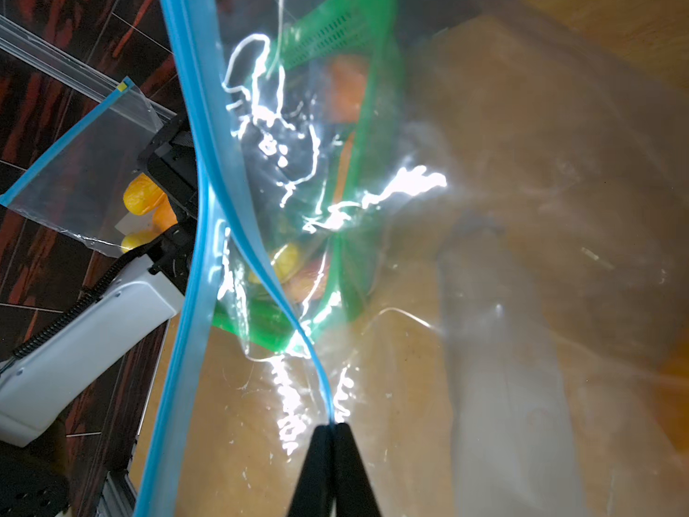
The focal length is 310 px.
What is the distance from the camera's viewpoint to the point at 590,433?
215mm

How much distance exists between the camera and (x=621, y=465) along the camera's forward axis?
7.91 inches

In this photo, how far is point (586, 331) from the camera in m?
0.23

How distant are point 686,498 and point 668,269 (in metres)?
0.12

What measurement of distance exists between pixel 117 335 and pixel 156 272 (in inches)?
2.58

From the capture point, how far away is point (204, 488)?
43.9 centimetres

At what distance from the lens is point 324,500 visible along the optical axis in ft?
0.22

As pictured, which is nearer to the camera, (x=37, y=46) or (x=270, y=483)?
(x=270, y=483)

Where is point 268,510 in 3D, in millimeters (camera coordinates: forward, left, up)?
(359, 91, -276)

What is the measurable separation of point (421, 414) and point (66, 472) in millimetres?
327

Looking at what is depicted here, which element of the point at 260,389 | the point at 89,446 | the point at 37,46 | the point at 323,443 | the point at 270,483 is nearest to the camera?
the point at 323,443

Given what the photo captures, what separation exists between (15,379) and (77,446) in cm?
55.3

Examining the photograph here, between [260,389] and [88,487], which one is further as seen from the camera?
[88,487]

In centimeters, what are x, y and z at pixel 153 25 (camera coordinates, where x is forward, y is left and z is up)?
(45.0, 28.6, 32.3)

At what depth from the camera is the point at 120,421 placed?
0.67m

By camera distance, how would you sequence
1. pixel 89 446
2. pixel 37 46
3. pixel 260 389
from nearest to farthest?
pixel 260 389 < pixel 37 46 < pixel 89 446

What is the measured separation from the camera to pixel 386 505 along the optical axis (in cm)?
27.8

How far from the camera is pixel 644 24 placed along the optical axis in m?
0.25

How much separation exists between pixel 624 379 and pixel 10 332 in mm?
864

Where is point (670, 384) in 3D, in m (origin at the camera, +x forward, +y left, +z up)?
(0.198, -0.192, -0.070)

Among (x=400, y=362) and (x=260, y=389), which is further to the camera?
(x=260, y=389)

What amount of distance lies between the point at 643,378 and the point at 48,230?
0.85 m

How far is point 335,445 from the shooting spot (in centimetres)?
8.4
